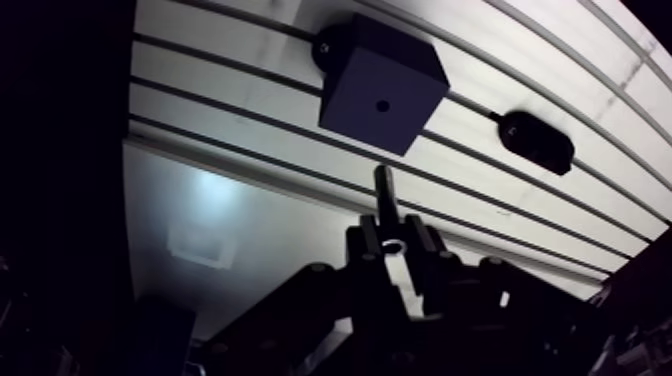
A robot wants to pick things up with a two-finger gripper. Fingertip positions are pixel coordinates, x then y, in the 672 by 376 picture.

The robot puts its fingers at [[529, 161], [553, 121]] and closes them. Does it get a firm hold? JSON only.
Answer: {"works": true}

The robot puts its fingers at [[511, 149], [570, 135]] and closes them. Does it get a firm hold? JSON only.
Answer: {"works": false, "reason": "slips"}

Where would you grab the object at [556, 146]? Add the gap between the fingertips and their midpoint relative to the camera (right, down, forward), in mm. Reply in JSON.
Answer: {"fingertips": [[530, 167], [553, 114]], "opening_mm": 71, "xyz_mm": [230, -52, 351]}

